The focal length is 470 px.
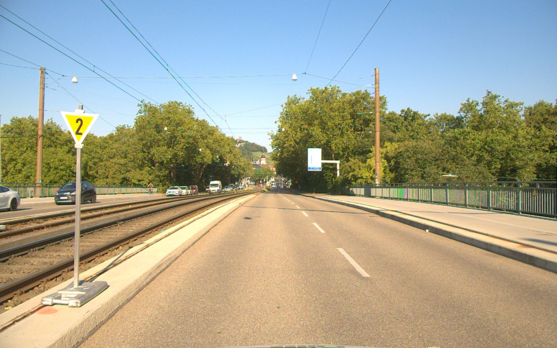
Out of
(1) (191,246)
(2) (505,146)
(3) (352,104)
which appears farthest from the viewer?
(3) (352,104)

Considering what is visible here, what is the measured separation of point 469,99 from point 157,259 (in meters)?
56.1

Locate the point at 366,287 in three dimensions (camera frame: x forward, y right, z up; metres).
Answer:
(6.46, 1.15, -1.53)

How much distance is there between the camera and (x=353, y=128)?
243 ft

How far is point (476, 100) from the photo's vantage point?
55694mm

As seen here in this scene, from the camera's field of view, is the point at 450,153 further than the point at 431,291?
Yes

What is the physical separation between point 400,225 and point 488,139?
38.8m

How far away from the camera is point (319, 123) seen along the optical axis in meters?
70.3

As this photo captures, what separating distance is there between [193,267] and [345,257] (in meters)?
2.94

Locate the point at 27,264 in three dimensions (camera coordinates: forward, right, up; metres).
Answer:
(7.90, -4.31, -1.49)

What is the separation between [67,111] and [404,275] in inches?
206

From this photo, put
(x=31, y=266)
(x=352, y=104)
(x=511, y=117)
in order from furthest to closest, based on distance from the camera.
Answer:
(x=352, y=104) > (x=511, y=117) > (x=31, y=266)

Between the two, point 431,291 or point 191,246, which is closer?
point 431,291

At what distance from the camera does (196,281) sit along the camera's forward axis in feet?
21.8

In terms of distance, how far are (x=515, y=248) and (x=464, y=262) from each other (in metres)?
1.53

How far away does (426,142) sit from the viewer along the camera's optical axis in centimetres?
5313

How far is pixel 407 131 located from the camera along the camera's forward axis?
2401 inches

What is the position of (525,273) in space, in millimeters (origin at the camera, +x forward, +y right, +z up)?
(7665, 3962, -1590)

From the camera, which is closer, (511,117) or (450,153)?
(450,153)

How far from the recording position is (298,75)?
29509 millimetres

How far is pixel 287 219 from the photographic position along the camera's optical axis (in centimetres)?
1691

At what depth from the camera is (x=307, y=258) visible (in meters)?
8.68

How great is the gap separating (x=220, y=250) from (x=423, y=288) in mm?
4377
